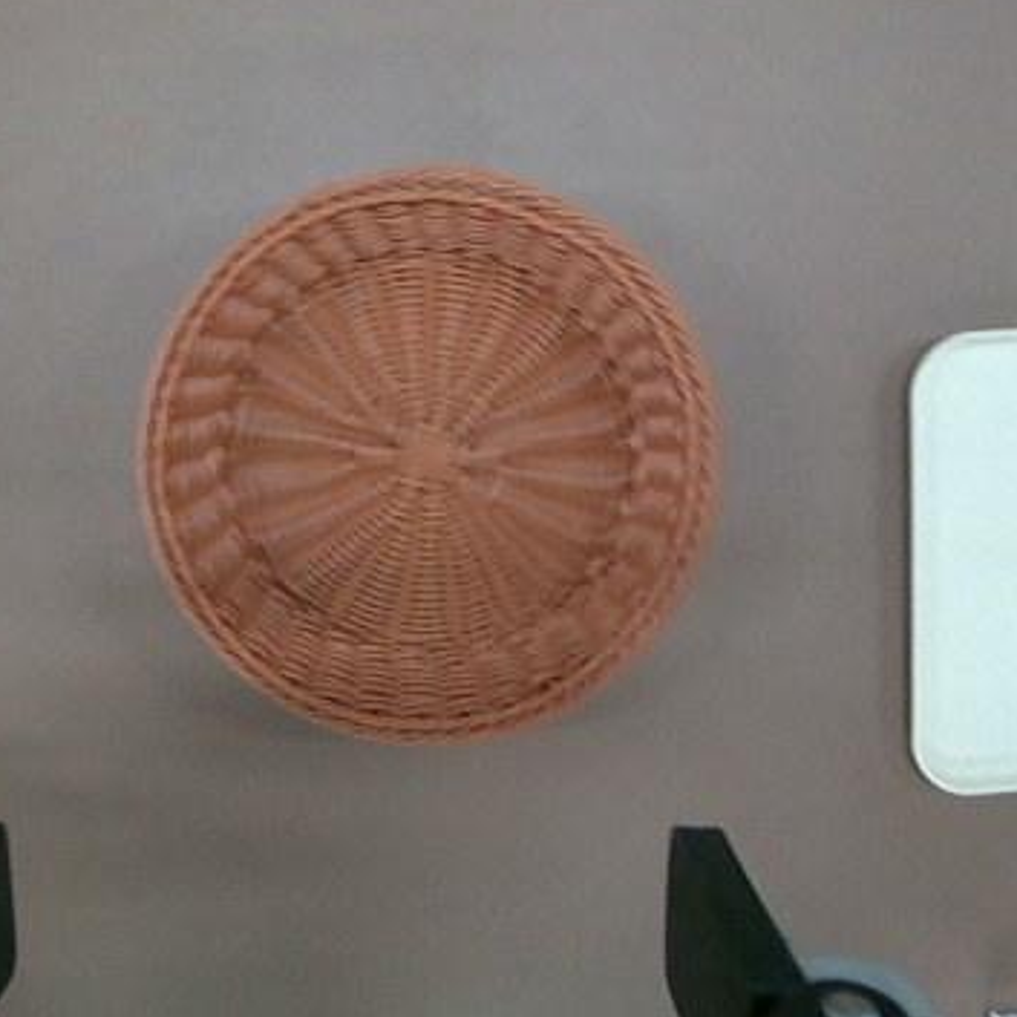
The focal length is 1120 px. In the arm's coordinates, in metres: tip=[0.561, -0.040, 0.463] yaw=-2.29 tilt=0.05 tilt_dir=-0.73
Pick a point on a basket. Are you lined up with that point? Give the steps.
Basket: at (430, 450)
Where the gripper would land: (404, 486)
Error right in the picture ~ 0.015 m
Error up in the picture ~ 0.020 m
Picture right, in the arm's axes = (cos(yaw), sin(yaw)) = (cos(-2.29), sin(-2.29)) = (-0.659, -0.752)
Picture up, in the arm's axes = (-sin(yaw), cos(yaw)) = (0.752, -0.659)
Move = error right * picture right + error up * picture up = 0.015 * (-0.659, -0.752) + 0.020 * (0.752, -0.659) = (0.005, -0.024) m
Goal = tip + move = (0.561, -0.040) + (0.005, -0.024) = (0.566, -0.064) m
Length of the move = sqrt(0.005**2 + (-0.024)**2) = 0.025 m
Lined up (within 0.02 m)? 0.025 >= 0.02, so no
